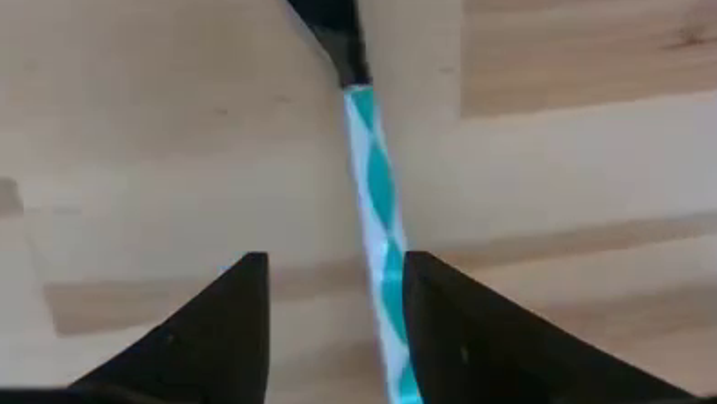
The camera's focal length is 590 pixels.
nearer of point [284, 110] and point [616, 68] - Point [284, 110]
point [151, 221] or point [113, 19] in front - Point [113, 19]
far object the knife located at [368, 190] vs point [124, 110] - The knife located at [368, 190]
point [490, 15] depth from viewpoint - 13.9 centimetres
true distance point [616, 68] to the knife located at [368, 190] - 7.1 centimetres
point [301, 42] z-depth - 12.8 centimetres
